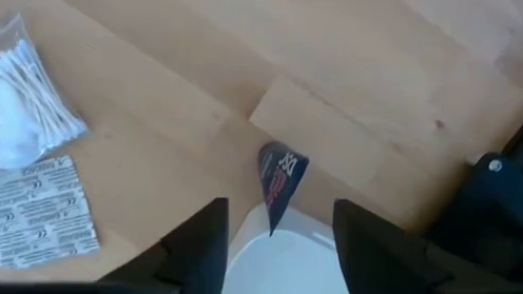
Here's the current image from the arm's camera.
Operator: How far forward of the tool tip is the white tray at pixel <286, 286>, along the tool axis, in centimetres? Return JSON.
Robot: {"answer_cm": 15}
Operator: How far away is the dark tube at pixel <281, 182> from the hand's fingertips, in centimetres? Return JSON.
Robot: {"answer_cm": 9}
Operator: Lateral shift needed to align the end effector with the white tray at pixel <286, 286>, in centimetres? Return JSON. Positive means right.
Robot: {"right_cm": 2}
